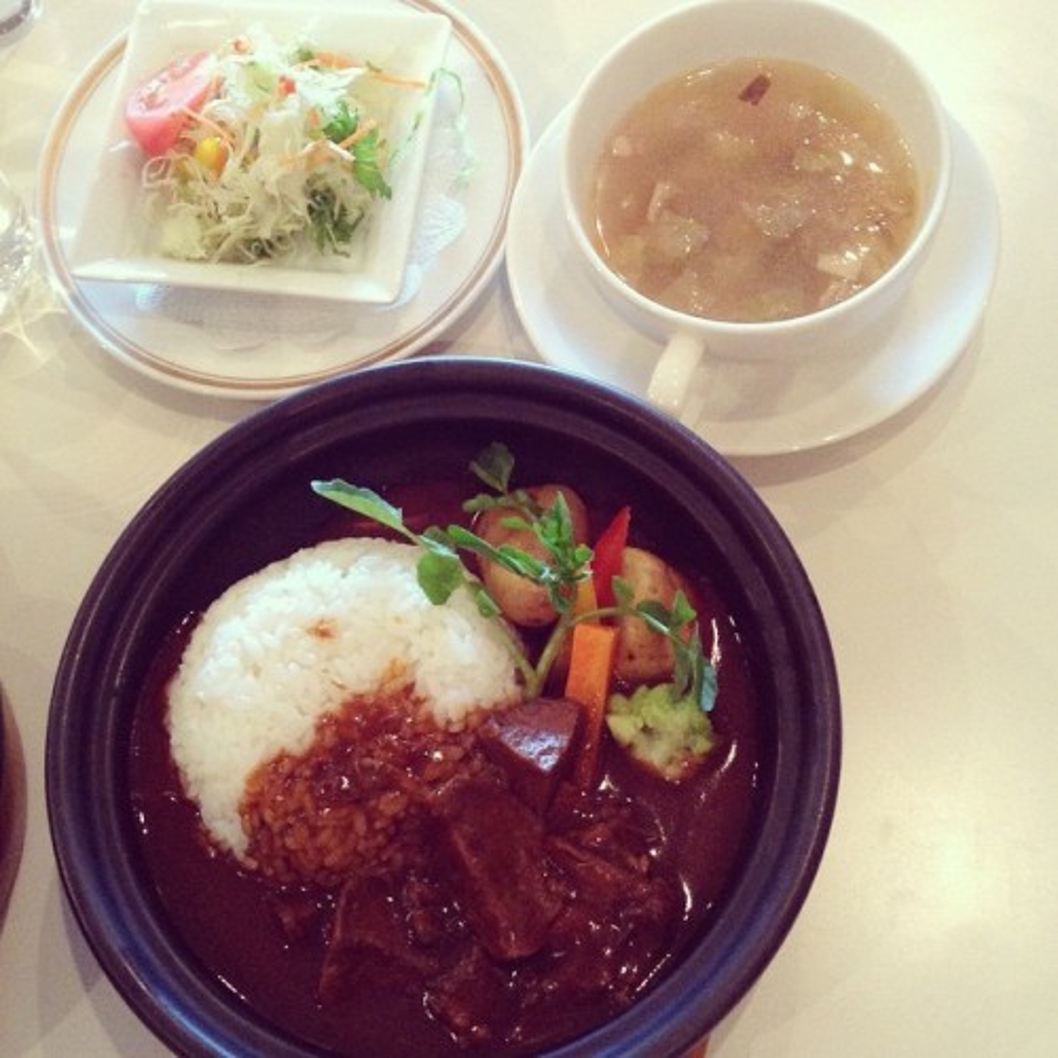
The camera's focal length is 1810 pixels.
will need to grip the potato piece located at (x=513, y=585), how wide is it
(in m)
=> 0.032 m
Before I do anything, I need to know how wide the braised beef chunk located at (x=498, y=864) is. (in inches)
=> 1.0 in
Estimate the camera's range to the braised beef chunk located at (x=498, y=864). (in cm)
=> 49.4 cm
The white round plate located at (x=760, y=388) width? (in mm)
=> 145 mm
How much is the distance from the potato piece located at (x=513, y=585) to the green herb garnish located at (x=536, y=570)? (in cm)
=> 2.7 cm
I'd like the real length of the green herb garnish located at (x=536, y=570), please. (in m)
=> 0.126 m
